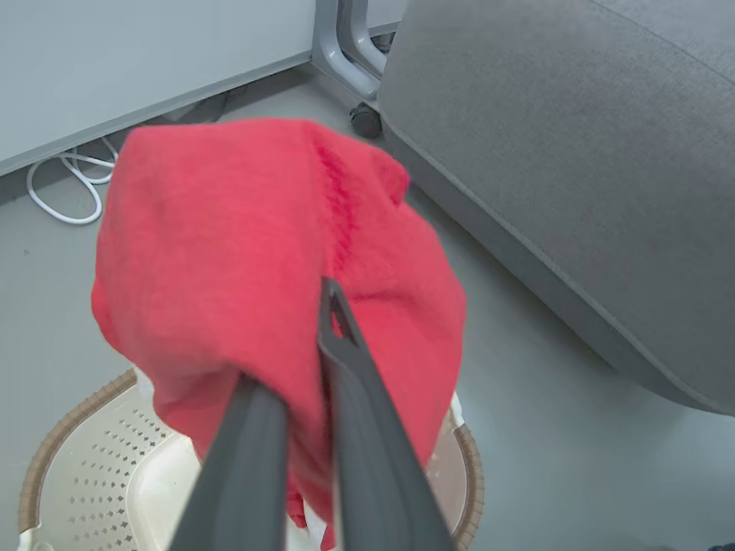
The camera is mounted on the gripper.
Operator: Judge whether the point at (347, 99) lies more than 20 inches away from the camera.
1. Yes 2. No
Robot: 1
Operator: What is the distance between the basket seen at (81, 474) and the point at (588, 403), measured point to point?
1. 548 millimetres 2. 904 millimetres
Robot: 1
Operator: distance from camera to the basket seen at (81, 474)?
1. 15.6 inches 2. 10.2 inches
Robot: 2
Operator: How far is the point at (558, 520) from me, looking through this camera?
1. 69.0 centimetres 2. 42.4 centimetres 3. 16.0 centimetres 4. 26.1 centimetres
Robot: 2
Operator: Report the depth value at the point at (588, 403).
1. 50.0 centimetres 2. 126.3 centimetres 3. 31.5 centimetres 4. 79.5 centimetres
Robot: 1
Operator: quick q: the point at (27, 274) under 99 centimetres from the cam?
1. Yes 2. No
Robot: 1
